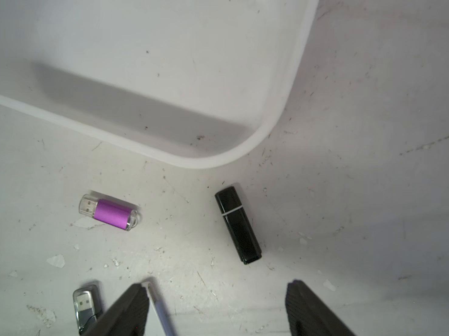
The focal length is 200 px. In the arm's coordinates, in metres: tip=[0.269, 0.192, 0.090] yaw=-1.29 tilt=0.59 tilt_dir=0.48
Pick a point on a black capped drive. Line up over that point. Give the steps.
Black capped drive: at (238, 224)
Spot straight below the gripper: (228, 253)
Error right in the image ~ 0.009 m
Error up in the image ~ 0.023 m
Image right, in the arm's axes = (cos(yaw), sin(yaw)) = (cos(-1.29), sin(-1.29)) = (0.277, -0.961)
Image up, in the arm's axes = (-sin(yaw), cos(yaw)) = (0.961, 0.277)
Move = error right * image right + error up * image up = 0.009 * (0.277, -0.961) + 0.023 * (0.961, 0.277) = (0.025, -0.002) m
Goal = tip + move = (0.269, 0.192) + (0.025, -0.002) = (0.294, 0.190) m
Distance to move = sqrt(0.025**2 + (-0.002)**2) = 0.025 m
Lined up to begin with (within 0.02 m)? 0.025 >= 0.02, so no
